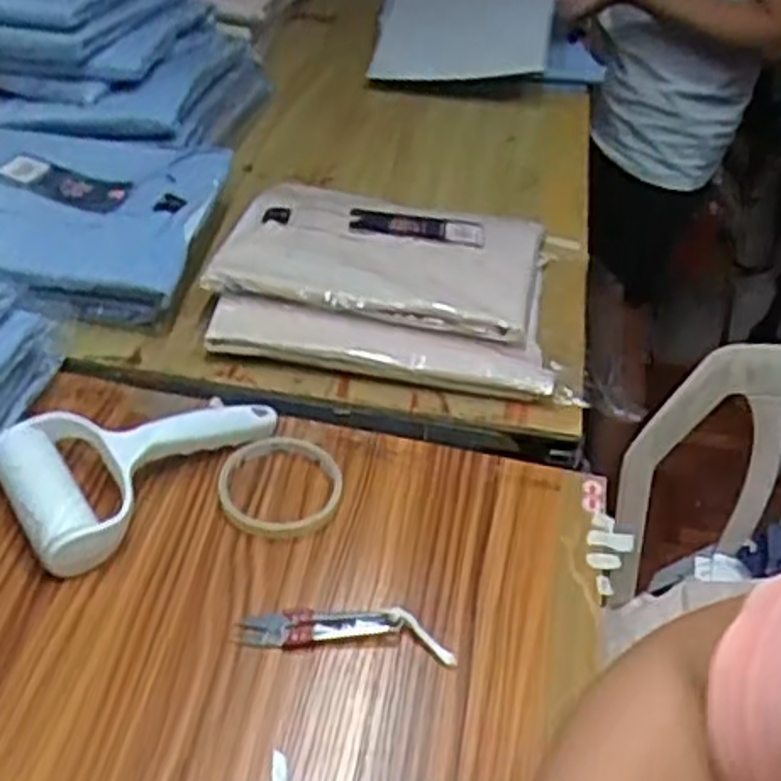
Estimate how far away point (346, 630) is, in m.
0.589
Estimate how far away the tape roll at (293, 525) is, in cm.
67.4
